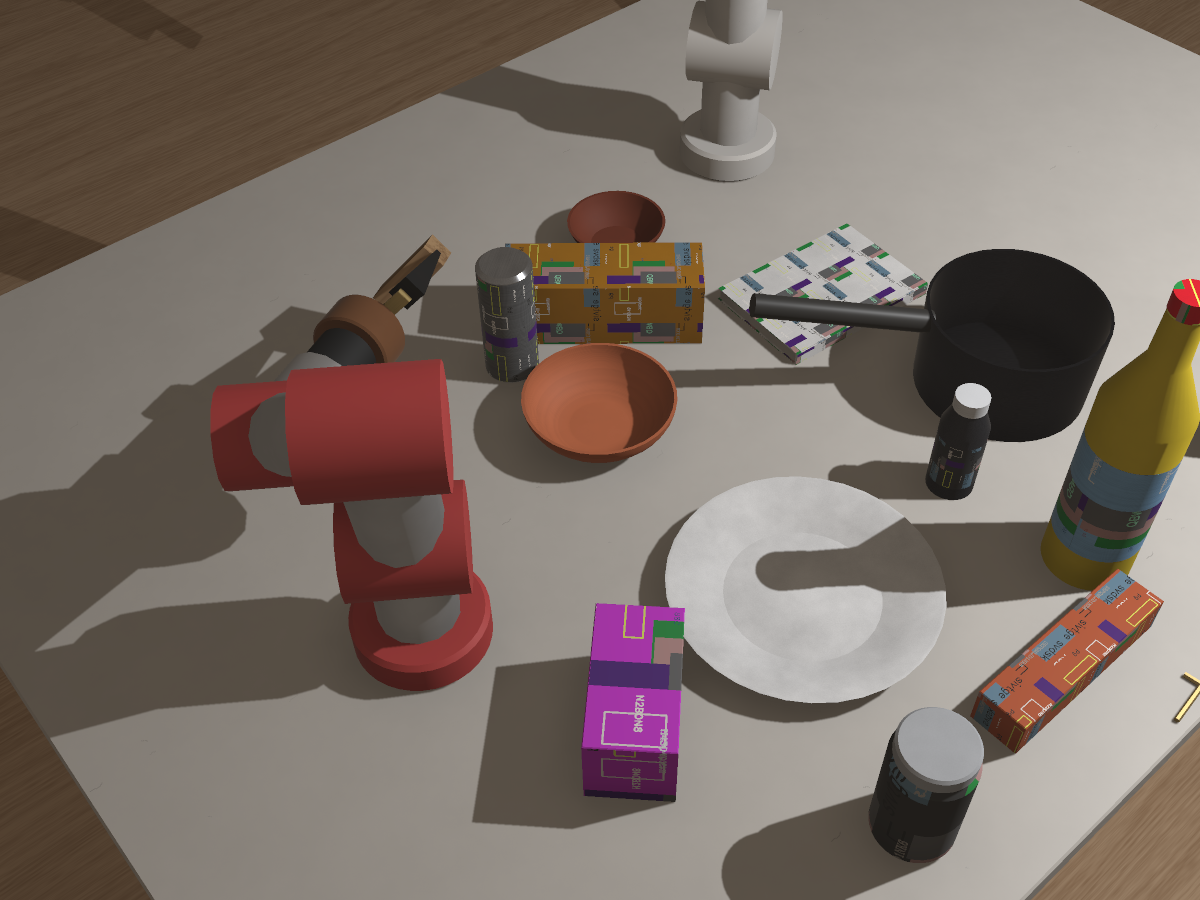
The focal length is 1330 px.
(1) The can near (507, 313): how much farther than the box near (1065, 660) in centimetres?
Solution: 19.5cm
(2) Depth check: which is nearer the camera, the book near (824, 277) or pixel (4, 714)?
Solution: the book near (824, 277)
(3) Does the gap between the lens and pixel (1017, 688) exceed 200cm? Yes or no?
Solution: no
